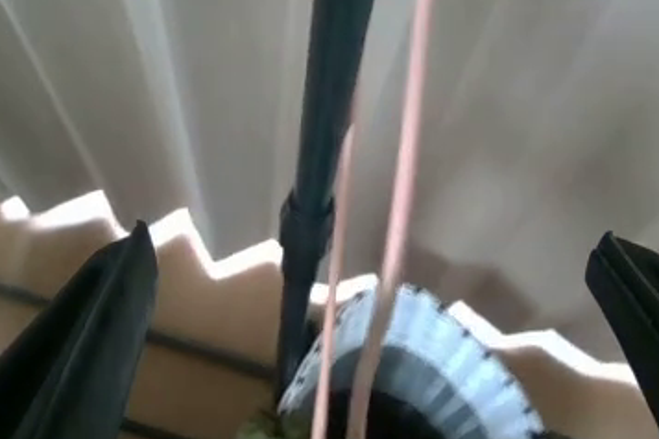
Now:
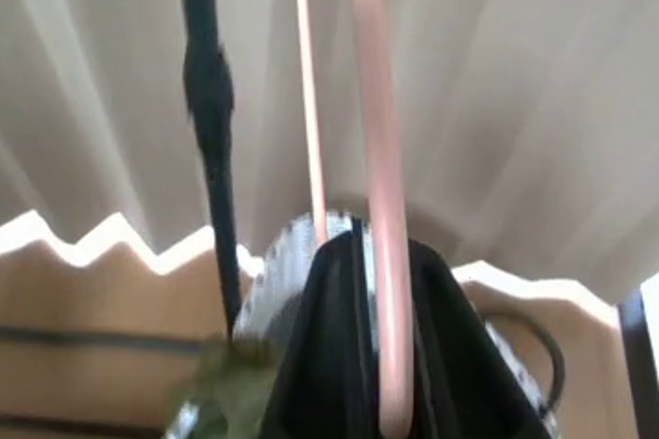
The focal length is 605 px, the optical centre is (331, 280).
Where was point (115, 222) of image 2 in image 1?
[179, 217]
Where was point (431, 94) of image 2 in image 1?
[539, 171]
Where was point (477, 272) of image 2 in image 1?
[544, 340]
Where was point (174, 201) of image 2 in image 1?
[240, 214]
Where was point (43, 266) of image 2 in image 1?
[101, 244]
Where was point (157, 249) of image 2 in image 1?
[216, 256]
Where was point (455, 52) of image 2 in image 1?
[578, 139]
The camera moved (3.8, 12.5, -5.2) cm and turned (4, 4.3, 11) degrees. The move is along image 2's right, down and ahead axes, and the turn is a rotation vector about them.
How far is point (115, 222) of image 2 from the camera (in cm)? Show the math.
Match in image 1: (179, 217)
Lens distortion: small
With the camera's turn undone = (179, 217) rotated by (-4, -4.3, -11) degrees = (125, 293)
Parallax in y = 293 - 222 = 71 px
Pixels from centre = 293 - 280 = 13 px
Depth = (focal length × move down - pixels from centre × move ahead) / parallax = (605 × 12.5 - 13 × (-5.2)) / 71 = (7562.5 - (-67.6)) / 71 = 7630.1 / 71 = 107.5 cm
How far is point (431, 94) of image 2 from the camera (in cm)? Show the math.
Match in image 1: (539, 171)
Lens distortion: small
With the camera's turn undone = (539, 171) rotated by (-4, -4.3, -11) degrees = (468, 184)
Parallax in y = 184 - 94 = 90 px
Pixels from centre = 184 - 280 = -96 px
Depth = (focal length × move down - pixels from centre × move ahead) / parallax = (605 × 12.5 - (-96) × (-5.2)) / 90 = (7562.5 - 499.2) / 90 = 7063.3 / 90 = 78.5 cm
